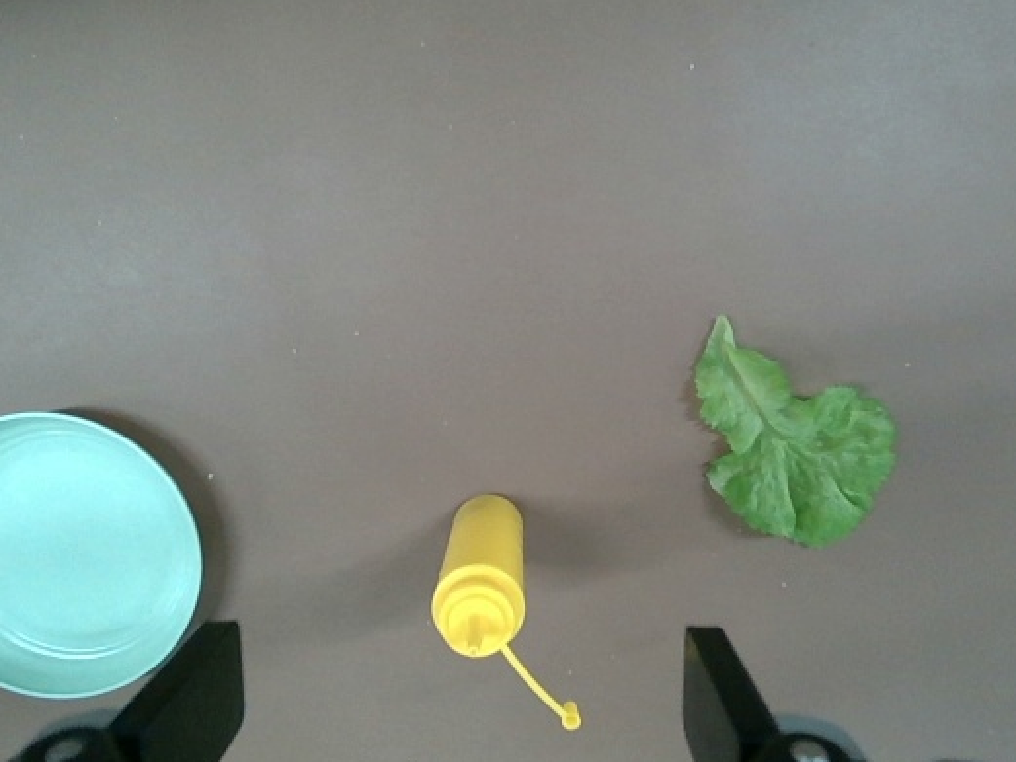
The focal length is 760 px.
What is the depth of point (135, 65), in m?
0.48
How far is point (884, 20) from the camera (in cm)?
47.8
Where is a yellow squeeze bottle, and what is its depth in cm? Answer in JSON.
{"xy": [478, 599], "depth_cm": 37.2}
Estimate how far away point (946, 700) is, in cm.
54.2
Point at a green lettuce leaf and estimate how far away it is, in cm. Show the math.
Pixel: (808, 464)
Edge pixels: (701, 402), (873, 496)
Apparent size = √((873 - 701)² + (496 - 402)²) = 196 px
Real size ≈ 13.8 cm
Depth = focal length × real size / apparent size = 760 × 13.8 / 196 = 53.5 cm
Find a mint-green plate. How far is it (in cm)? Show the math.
Pixel: (53, 556)
Edge pixels: (50, 414), (50, 696)
Apparent size = 696 - 414 = 282 px
Real size ≈ 19.6 cm
Depth = focal length × real size / apparent size = 760 × 19.6 / 282 = 52.8 cm
